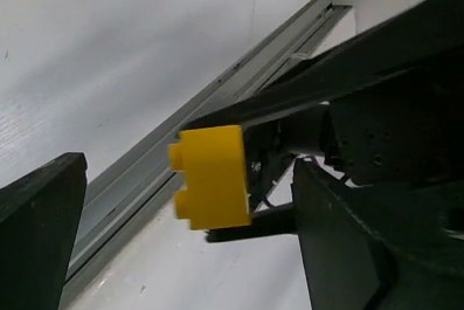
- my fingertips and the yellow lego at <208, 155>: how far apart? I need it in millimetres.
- I'd put it at 9 mm.
